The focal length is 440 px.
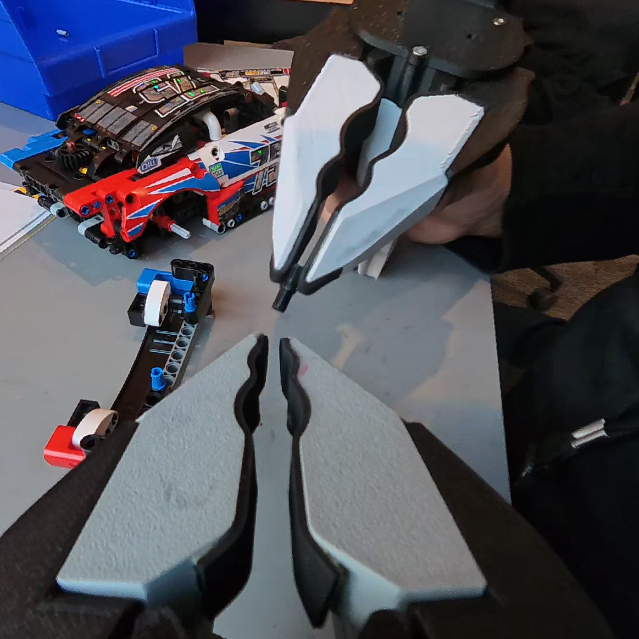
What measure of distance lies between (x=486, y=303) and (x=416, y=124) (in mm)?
138

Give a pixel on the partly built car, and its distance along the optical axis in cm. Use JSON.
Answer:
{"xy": [159, 149], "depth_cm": 27.0}

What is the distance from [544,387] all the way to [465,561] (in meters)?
0.20

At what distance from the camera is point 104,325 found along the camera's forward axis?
9.45 inches

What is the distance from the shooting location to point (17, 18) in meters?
0.60

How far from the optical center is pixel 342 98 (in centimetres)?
18.1

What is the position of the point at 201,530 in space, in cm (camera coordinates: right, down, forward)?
(-1.9, 3.4, 6.6)

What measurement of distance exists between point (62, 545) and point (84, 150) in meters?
0.27

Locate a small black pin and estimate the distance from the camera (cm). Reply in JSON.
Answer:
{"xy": [282, 295], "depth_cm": 14.9}

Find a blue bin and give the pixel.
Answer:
[5, 4]

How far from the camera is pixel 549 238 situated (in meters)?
0.31

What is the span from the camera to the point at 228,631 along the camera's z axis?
139 mm

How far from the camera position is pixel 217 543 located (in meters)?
0.06

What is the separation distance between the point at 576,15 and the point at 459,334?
1.11 m

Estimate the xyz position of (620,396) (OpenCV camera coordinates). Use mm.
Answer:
(127, 35, 200)

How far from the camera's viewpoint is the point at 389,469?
0.08 m

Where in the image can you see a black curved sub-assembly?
[165, 346]

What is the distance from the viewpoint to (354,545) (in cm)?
6.6
